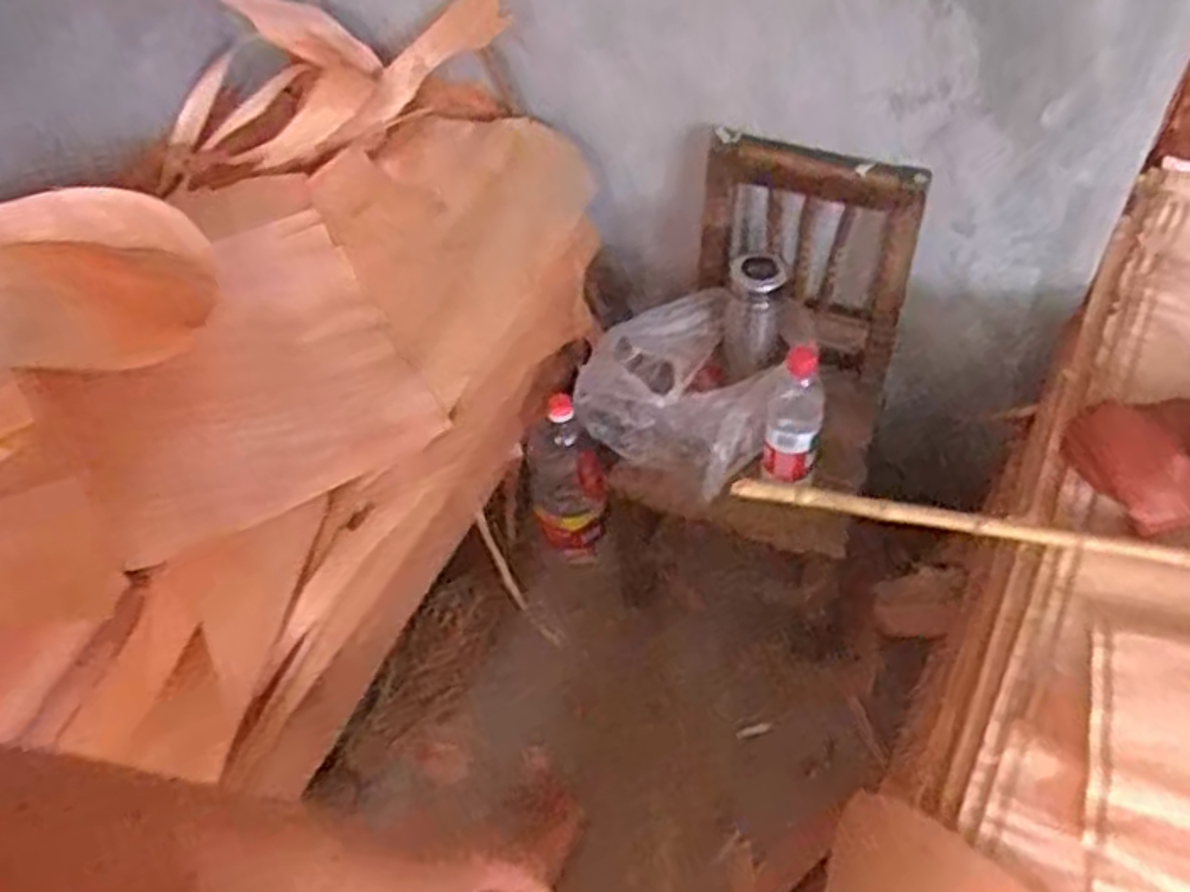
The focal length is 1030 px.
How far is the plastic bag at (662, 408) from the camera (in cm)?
133.2
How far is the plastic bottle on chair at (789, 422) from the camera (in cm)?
122.9
